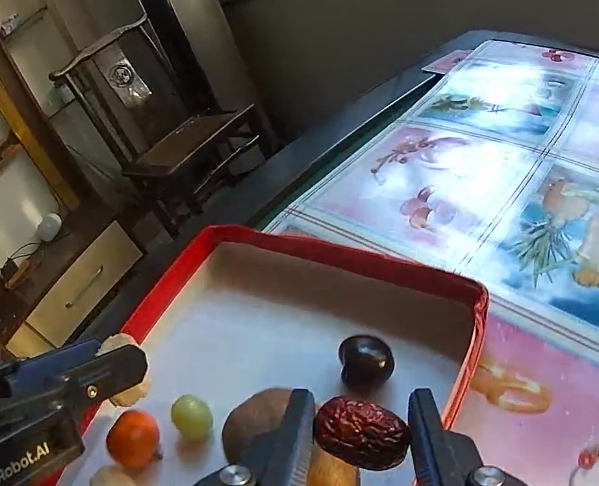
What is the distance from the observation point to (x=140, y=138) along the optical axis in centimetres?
148.4

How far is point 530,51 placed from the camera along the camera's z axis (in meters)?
0.371

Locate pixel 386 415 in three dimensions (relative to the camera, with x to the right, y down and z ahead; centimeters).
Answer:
(2.5, 5.0, 10.7)

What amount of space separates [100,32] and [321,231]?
6.290 feet

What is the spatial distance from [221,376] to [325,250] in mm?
92

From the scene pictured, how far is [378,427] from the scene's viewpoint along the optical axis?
0.336 ft

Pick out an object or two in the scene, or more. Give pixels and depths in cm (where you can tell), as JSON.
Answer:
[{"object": "tangerine", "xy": [134, 438], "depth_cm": 17.6}, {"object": "wrinkled red date", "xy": [362, 433], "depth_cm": 10.2}, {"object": "green grape", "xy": [191, 417], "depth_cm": 18.2}, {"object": "brown kiwi", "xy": [260, 424]}, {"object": "red-rimmed tray", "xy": [338, 258], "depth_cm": 22.2}, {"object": "dark plum", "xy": [367, 362], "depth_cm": 16.7}]

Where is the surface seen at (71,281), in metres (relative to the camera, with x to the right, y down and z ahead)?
(-0.934, 0.122, 1.437)

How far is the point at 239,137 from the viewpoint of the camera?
150.4cm

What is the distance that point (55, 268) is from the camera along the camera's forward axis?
1.448 metres

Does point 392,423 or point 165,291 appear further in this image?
point 165,291

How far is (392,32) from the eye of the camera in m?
1.229

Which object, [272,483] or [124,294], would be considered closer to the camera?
[272,483]

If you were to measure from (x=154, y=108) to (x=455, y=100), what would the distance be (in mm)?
1385

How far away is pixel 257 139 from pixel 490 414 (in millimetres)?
1380

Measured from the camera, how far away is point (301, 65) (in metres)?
1.622

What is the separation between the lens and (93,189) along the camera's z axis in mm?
1716

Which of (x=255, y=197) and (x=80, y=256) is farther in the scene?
(x=80, y=256)
